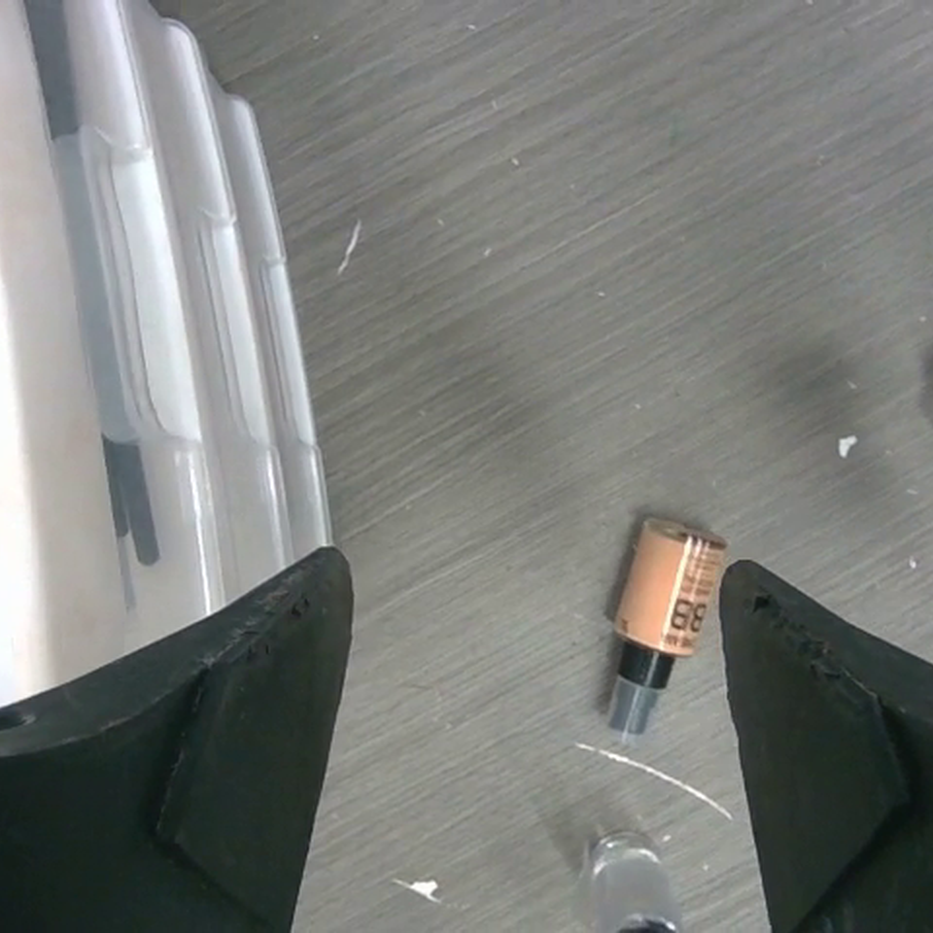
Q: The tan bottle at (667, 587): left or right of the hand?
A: right
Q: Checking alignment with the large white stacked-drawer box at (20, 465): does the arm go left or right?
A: left
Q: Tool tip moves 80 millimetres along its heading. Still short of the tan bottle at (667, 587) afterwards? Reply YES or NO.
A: YES
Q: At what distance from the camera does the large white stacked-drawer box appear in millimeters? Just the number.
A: 150
